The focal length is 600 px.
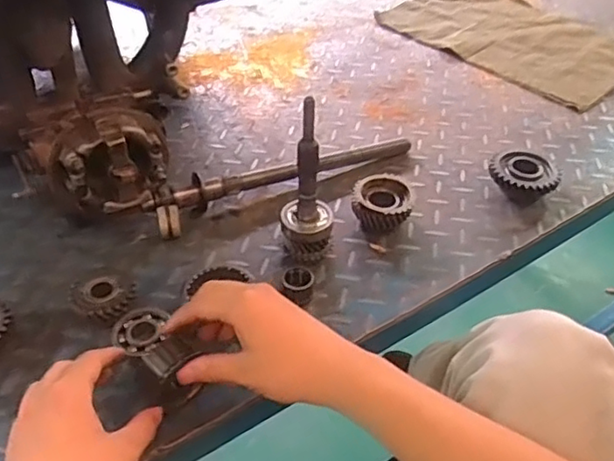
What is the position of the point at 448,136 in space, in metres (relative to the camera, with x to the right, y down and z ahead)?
(0.186, -0.124, 0.785)

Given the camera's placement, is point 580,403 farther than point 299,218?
No

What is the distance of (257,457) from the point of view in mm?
1126

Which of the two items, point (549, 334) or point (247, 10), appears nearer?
point (549, 334)

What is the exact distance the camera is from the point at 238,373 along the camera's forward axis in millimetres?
433

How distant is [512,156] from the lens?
2.299 feet

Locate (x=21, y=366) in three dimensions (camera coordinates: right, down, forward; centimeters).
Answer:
(-23.8, 11.4, 51.2)

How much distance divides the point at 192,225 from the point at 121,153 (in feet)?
0.391

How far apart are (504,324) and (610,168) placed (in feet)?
1.253

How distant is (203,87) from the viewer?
0.859 m

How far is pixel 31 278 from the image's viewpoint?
586mm

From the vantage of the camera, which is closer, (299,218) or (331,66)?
(299,218)

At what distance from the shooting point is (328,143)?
2.524 feet

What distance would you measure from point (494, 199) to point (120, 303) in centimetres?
42.2

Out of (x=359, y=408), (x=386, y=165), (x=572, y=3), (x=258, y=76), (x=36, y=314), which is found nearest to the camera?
(x=359, y=408)

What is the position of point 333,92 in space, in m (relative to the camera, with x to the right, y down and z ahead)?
(0.039, -0.200, 0.865)

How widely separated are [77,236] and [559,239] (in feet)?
1.695

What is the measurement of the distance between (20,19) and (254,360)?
38.9 cm

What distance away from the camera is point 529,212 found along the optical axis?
674mm

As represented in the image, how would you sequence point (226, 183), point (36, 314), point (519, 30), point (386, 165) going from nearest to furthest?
point (36, 314)
point (226, 183)
point (386, 165)
point (519, 30)

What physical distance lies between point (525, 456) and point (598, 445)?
2.70 inches

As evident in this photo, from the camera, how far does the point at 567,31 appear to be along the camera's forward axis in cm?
97.2

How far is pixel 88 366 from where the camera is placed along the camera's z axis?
412 millimetres
